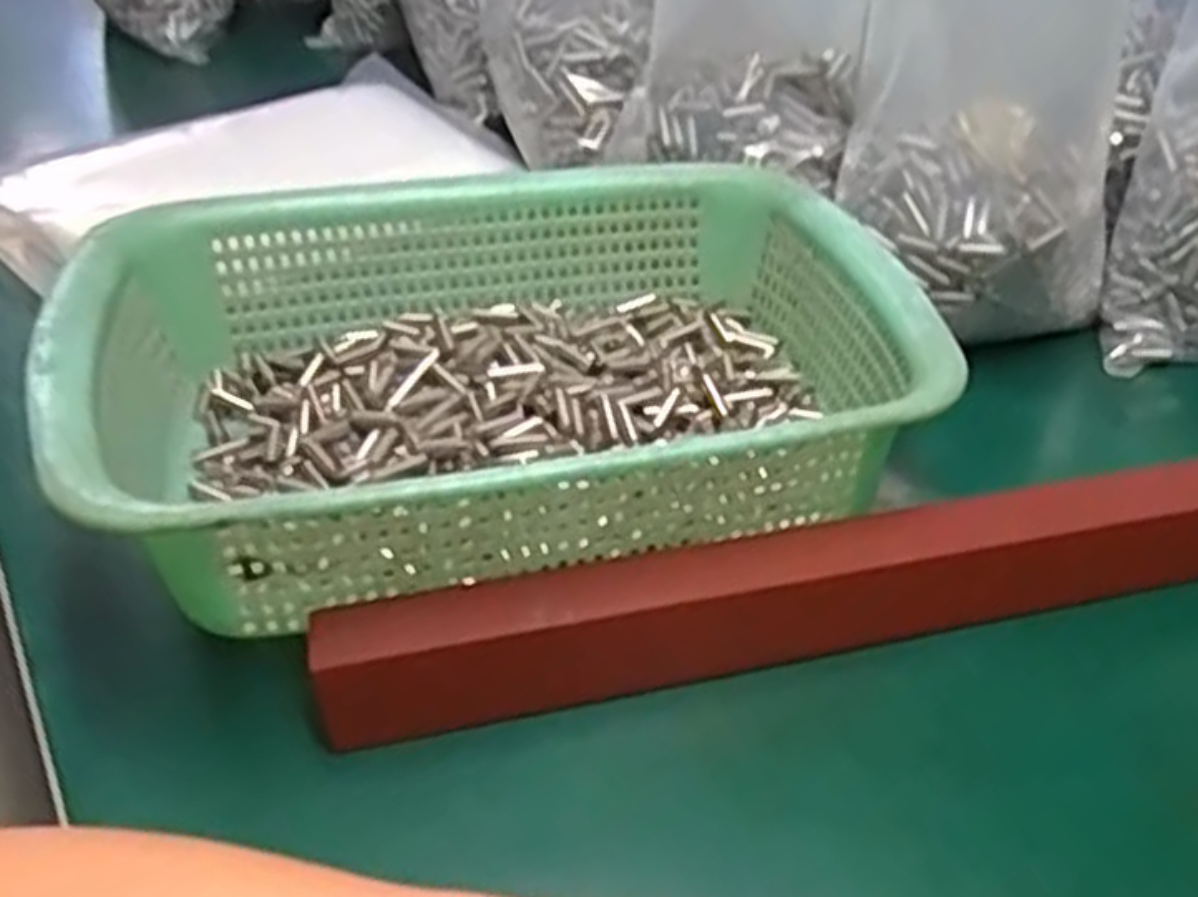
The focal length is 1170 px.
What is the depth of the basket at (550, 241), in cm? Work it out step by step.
Edges: (29, 447), (966, 352)
True size: about 35.4 cm
Size in the image = sqrt((966 - 29)^2 + (447 - 352)^2) = 942 px
Distance = focal length * true size / size in the image = 1170 * 35.4 / 942 = 44.0 cm
